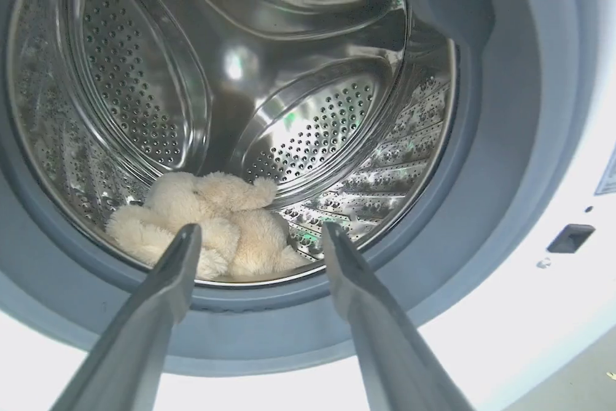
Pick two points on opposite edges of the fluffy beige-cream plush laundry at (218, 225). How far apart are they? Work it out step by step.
Physical span ≈ 21.7 cm
Edges: (107, 224), (287, 227)
Apparent span = √((287 - 107)² + (227 - 224)²) = 180 px
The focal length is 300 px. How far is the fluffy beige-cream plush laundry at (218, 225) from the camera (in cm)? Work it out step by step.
Distance = focal length · physical span / apparent span = 300 · 21.7 / 180 = 36.2 cm
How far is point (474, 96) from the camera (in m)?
0.16
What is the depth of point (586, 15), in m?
0.10
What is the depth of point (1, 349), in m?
0.22
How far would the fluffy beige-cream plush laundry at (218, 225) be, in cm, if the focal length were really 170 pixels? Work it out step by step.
Distance = focal length · physical span / apparent span = 170 · 21.7 / 180 = 20.5 cm
